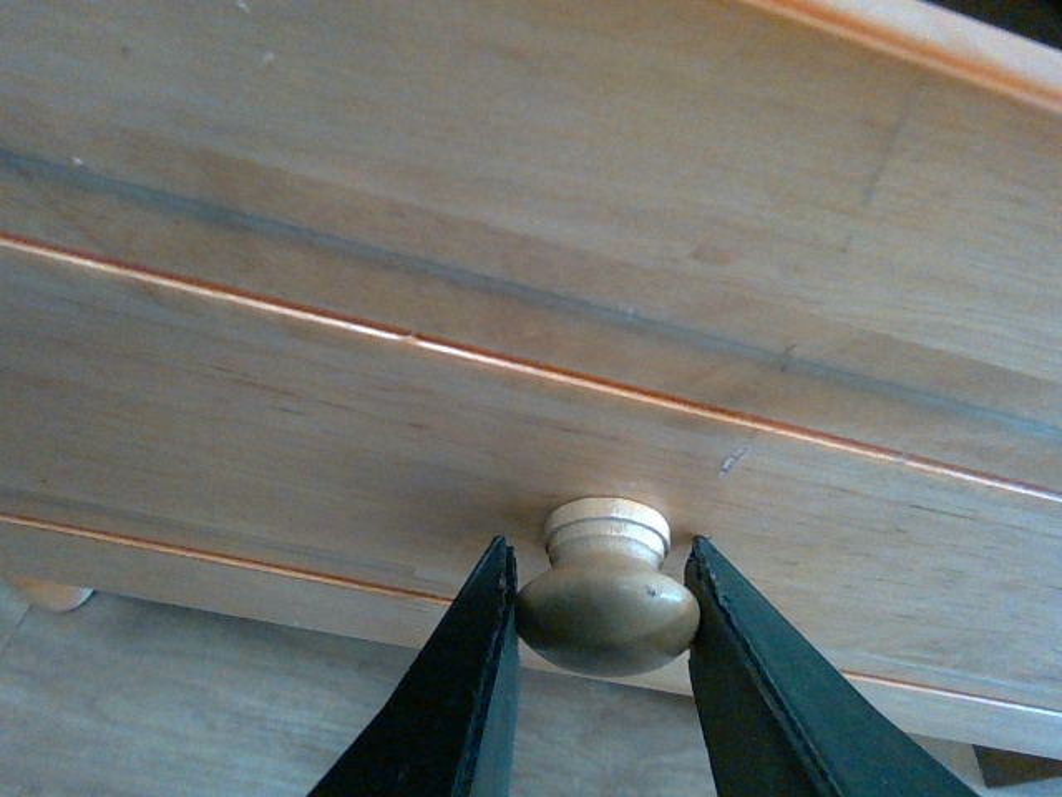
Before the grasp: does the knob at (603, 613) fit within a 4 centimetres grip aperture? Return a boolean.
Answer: true
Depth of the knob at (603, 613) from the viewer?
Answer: 0.081 metres
